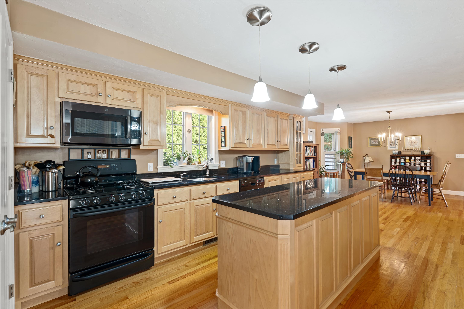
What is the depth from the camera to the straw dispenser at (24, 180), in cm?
197.1
